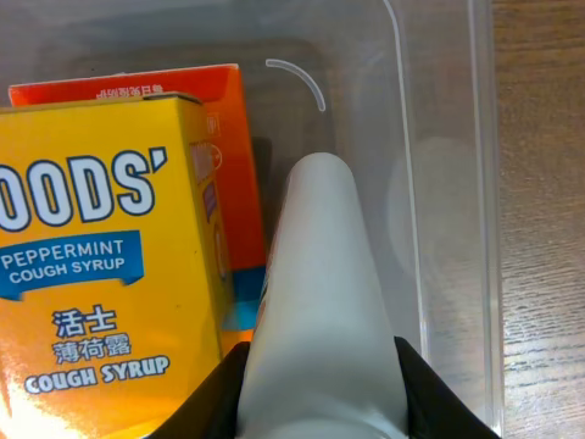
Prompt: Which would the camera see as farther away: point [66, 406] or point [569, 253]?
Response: point [569, 253]

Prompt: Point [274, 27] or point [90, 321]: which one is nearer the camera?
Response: point [90, 321]

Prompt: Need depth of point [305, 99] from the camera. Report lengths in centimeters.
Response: 17.4

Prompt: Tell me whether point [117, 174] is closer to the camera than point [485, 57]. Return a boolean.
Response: true

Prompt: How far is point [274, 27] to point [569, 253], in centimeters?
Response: 18.8

